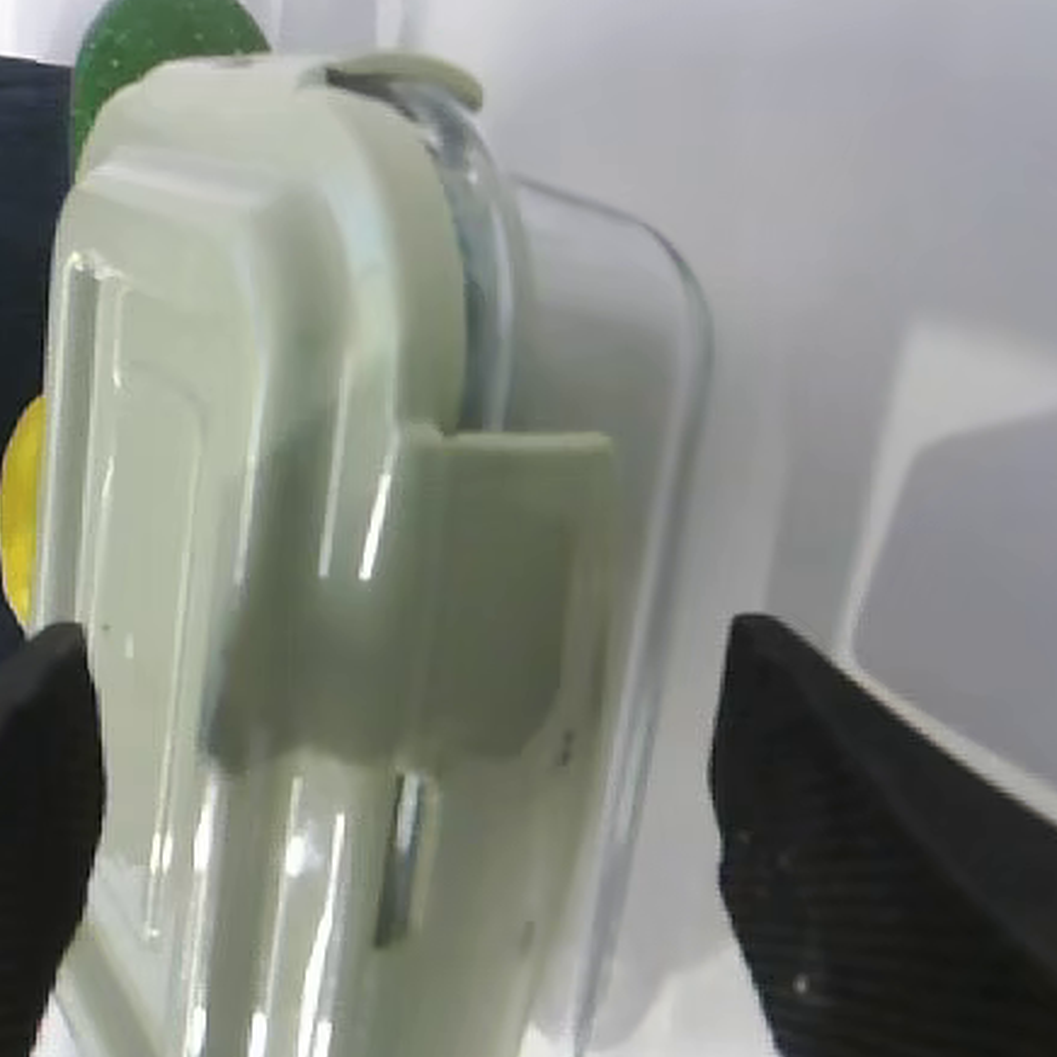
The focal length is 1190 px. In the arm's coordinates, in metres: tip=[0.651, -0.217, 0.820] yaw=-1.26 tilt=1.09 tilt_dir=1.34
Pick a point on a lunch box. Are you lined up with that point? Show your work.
Lunch box: pixel (360, 616)
Going straight down, the gripper lands at: (398, 700)
Error right in the picture ≈ 0.008 m (as if seen from straight overhead; perspective puts the point's pixel left of the landing spot)
Error up in the picture ≈ 0.009 m
Picture right, in the arm's axes = (cos(yaw), sin(yaw)) = (cos(-1.26), sin(-1.26)) = (0.306, -0.952)
Picture up, in the arm's axes = (-sin(yaw), cos(yaw)) = (0.952, 0.306)
Move = error right × picture right + error up × picture up = 0.008 × (0.306, -0.952) + 0.009 × (0.952, 0.306) = (0.011, -0.005) m
Goal = tip + move = (0.651, -0.217) + (0.011, -0.005) = (0.662, -0.222) m
Distance to move = √(0.011² + (-0.005)²) = 0.012 m
Lined up (within 0.02 m)? 0.012 < 0.02, so yes
